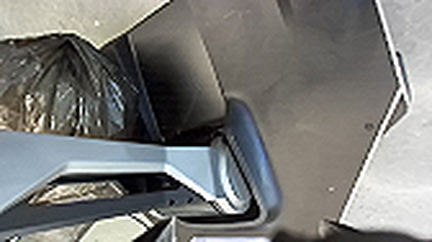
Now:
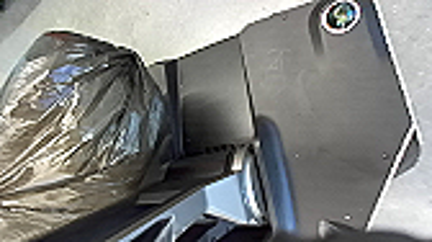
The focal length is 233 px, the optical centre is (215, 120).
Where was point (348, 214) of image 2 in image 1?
[332, 186]
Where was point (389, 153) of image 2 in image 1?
[374, 122]
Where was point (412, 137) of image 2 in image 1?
[400, 100]
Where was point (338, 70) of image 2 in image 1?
[310, 27]
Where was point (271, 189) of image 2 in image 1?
[251, 173]
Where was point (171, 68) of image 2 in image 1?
[121, 43]
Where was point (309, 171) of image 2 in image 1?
[289, 148]
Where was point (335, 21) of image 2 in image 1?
out of view
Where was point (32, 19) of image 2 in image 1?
out of view
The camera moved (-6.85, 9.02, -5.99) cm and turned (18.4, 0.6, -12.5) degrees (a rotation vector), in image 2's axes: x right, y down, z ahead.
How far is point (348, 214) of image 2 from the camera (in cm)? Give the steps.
Match in image 1: (332, 186)
Lens distortion: small
With the camera's turn undone = (332, 186) rotated by (-18.4, -0.6, 12.5) degrees = (321, 307)
Shift in y = 307 - 214 = 93 px
Pixels from centre = 307 - 120 = 187 px
Depth = (focal length · move down - pixels from centre · move ahead) / shift = (233 · 9.02 - 187 · (-5.99)) / 93 = (2101.66 - (-1120.13)) / 93 = 3221.79 / 93 = 34.6 cm
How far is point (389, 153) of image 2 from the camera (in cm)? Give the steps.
Match in image 1: (374, 122)
Lens distortion: small
With the camera's turn undone = (374, 122) rotated by (-18.4, -0.6, 12.5) degrees = (370, 237)
Shift in y = 237 - 153 = 84 px
Pixels from centre = 237 - 120 = 117 px
Depth = (focal length · move down - pixels from centre · move ahead) / shift = (233 · 9.02 - 117 · (-5.99)) / 84 = (2101.66 - (-700.83)) / 84 = 2802.49 / 84 = 33.4 cm
